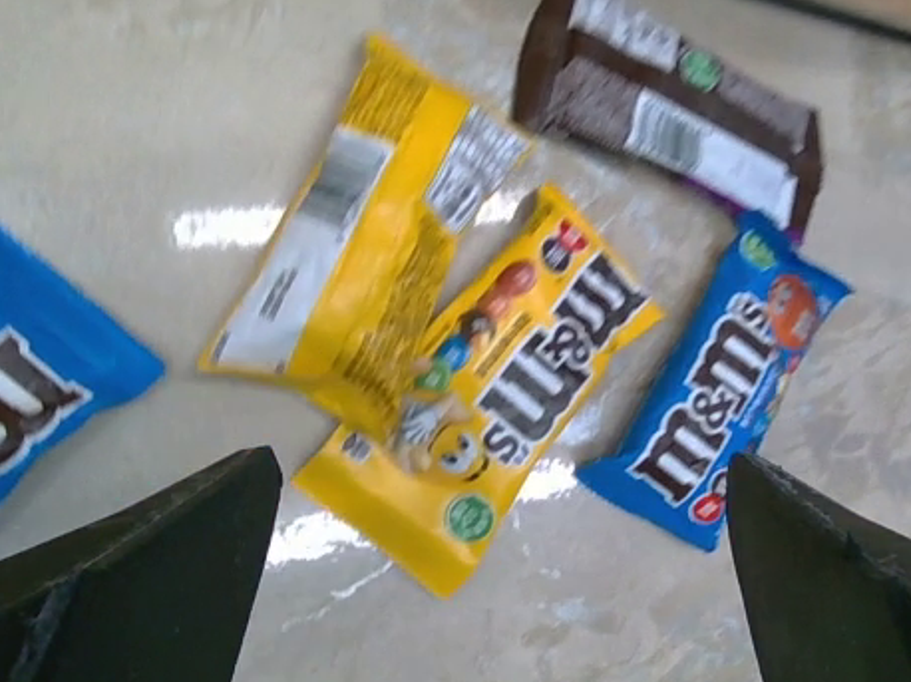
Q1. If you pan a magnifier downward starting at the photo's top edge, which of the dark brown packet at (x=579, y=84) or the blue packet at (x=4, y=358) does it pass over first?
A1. the dark brown packet

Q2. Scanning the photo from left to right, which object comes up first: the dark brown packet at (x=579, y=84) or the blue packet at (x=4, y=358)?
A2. the blue packet

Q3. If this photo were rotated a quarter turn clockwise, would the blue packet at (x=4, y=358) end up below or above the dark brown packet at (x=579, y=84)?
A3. above

